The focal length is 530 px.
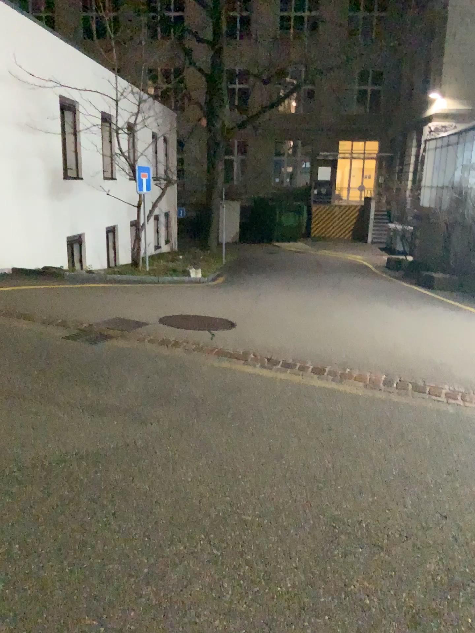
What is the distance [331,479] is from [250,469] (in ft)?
1.60

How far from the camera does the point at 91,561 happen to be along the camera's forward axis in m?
2.31

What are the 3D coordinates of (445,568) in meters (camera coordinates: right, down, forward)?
(0.97, 1.20, 2.44)

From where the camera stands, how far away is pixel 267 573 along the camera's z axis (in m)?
2.32

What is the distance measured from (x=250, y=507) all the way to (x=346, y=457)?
0.87 metres

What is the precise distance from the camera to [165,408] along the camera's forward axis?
13.1 ft

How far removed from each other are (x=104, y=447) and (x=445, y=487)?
2083 mm

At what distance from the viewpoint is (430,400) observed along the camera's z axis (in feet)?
14.5

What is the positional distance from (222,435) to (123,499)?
3.20 ft

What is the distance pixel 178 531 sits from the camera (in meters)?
2.55

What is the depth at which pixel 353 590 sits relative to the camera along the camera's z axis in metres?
2.26

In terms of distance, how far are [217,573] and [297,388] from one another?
240cm

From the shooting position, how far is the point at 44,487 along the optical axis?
285cm

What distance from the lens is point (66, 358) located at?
193 inches

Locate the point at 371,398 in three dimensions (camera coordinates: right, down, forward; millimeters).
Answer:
(1130, 744, 4422)

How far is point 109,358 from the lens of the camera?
197 inches

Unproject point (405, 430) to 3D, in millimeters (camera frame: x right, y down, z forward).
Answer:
(1232, 880, 3834)

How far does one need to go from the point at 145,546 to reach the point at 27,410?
1.75 m
